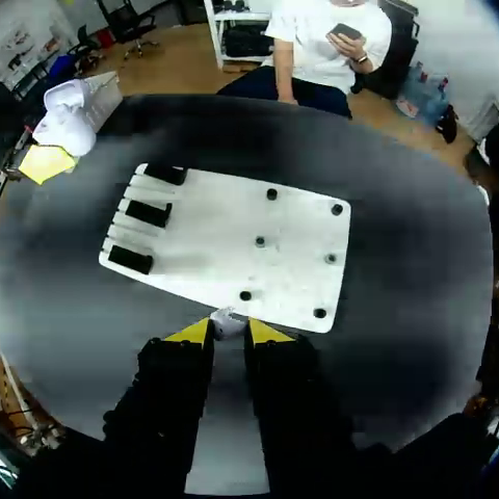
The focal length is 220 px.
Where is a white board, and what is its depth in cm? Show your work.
Position in the image: (210, 260)
Edges: (212, 306), (244, 178)
Span in pixels = sqrt((244 - 212)^2 + (306 - 178)^2) = 132 px
Physical span ≈ 15.6 cm
Distance = focal length * physical span / span in pixels = 220 * 15.6 / 132 = 26.0 cm
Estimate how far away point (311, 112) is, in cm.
30.8
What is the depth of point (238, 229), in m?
0.250
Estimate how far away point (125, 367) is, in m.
0.220
